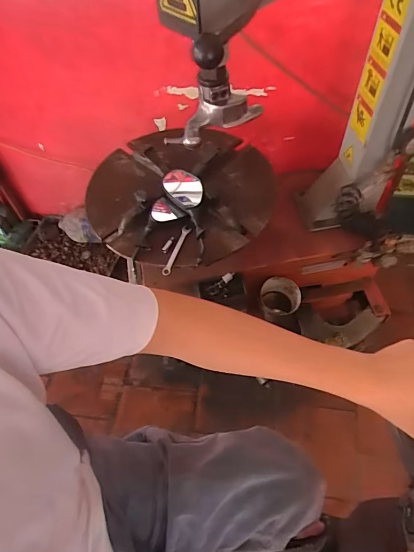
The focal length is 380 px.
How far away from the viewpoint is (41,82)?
134.1cm

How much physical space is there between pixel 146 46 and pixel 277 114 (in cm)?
49.8

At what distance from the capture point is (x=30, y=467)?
1.049ft

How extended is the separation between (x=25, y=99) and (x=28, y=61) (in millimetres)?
138

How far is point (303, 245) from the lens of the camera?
121.3cm

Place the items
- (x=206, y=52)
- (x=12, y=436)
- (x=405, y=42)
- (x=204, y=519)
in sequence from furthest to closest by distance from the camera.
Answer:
1. (x=405, y=42)
2. (x=204, y=519)
3. (x=206, y=52)
4. (x=12, y=436)

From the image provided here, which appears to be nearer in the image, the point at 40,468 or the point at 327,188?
the point at 40,468

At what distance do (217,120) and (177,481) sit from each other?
1.822 ft

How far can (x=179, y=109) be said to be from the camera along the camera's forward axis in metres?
1.39

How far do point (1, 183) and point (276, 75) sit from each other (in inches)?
49.87

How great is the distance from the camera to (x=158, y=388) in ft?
5.04

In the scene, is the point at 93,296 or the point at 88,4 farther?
the point at 88,4

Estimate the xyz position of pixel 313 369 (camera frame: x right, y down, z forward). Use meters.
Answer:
(0.124, 0.108, 0.443)

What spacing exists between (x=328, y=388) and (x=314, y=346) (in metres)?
0.05

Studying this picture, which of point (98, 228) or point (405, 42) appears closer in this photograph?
point (405, 42)

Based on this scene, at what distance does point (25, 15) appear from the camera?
3.841 ft

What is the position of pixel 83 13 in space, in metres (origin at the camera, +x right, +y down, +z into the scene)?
(-0.377, -0.799, 1.162)

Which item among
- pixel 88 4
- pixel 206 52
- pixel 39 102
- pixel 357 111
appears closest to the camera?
pixel 206 52

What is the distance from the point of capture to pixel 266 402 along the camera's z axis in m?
1.50

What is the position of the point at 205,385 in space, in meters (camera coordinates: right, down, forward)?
(-0.005, 0.434, 1.515)

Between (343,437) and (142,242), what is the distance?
3.332 ft

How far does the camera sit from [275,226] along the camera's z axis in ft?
4.13

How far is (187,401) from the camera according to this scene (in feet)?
4.89
